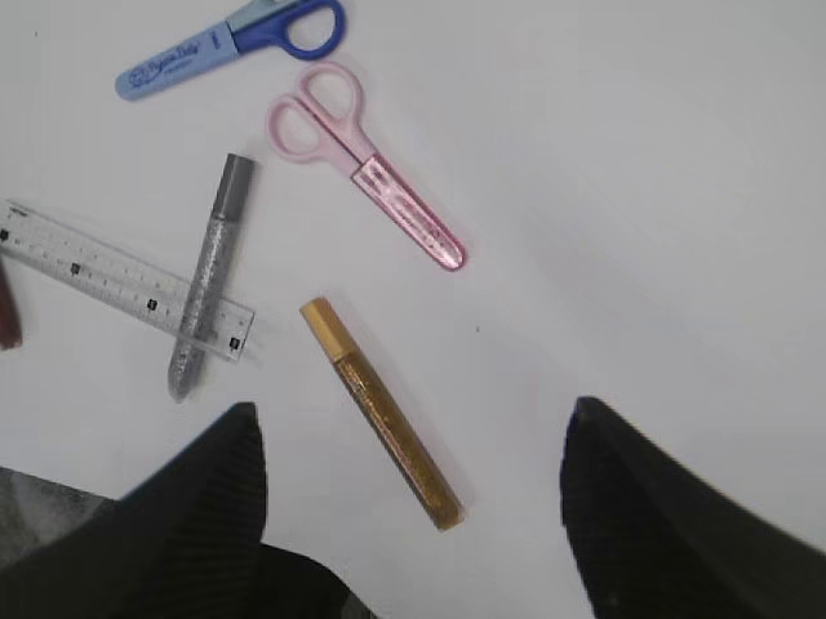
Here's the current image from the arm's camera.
the gold glue pen near x=380, y=413 horizontal side vs hand: left
distance camera to the gold glue pen near x=380, y=413 (cm): 30.6
